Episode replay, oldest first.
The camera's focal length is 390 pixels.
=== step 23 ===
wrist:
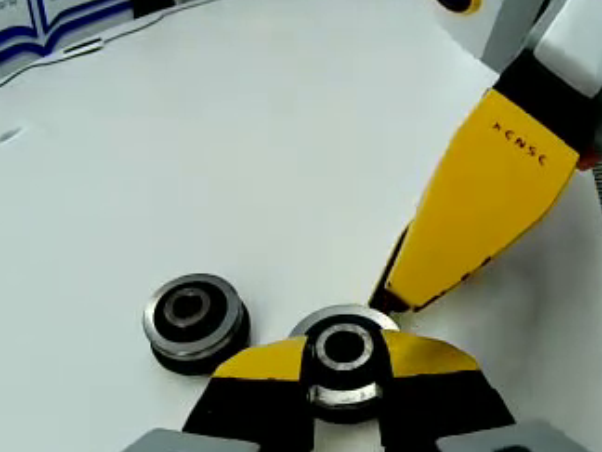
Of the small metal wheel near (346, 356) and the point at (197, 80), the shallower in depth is the small metal wheel near (346, 356).
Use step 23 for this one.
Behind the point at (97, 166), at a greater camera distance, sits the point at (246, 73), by 13 centimetres.
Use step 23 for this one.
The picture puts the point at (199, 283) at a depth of 16 centimetres.
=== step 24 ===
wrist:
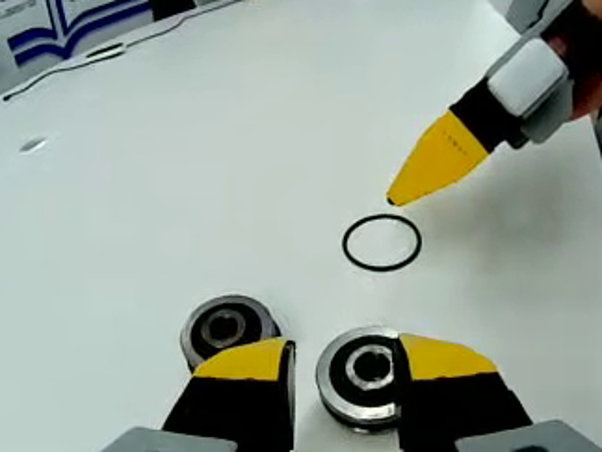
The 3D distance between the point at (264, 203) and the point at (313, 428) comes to 16 centimetres.
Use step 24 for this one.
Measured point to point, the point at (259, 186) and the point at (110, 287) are 12 centimetres apart.
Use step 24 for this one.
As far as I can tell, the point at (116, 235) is 26 centimetres from the camera.
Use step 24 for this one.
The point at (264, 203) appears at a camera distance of 26 centimetres.
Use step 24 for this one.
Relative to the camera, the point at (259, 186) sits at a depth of 28 centimetres.
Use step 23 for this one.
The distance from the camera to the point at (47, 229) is 24 centimetres.
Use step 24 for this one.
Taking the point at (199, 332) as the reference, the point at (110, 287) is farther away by 6 centimetres.
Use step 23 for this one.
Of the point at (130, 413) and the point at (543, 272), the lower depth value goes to the point at (130, 413).
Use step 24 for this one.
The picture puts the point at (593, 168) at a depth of 22 centimetres.
